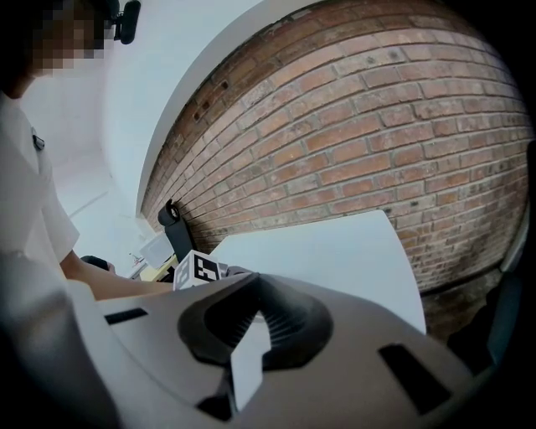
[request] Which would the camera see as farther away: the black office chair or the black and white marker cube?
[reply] the black office chair
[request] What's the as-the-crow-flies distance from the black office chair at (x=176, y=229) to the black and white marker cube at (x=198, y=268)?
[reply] about 82.8 cm
